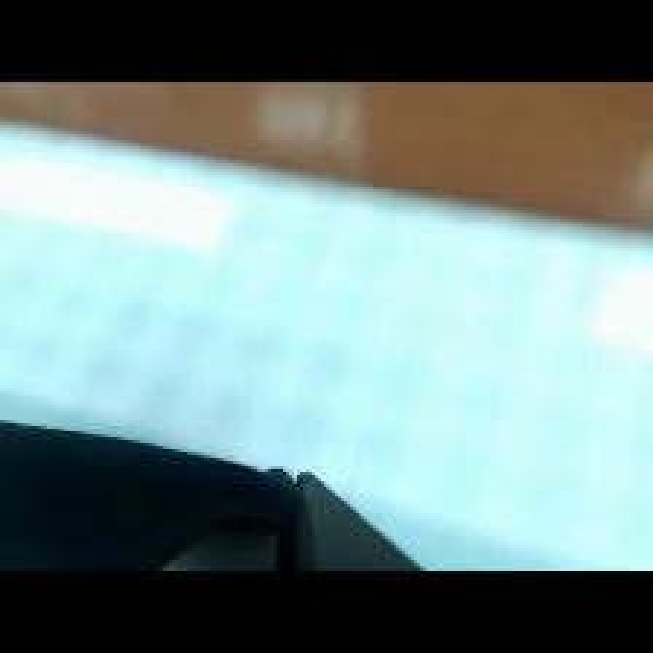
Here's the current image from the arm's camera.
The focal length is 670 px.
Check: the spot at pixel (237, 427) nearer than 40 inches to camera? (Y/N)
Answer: Y
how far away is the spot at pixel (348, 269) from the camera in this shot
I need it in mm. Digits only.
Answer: 756
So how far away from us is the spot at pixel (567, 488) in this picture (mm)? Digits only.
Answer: 604
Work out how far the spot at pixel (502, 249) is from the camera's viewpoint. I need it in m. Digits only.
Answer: 0.736
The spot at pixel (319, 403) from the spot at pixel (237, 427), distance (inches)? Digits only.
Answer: 3.4
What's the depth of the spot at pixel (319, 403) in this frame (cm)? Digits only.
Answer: 68.1
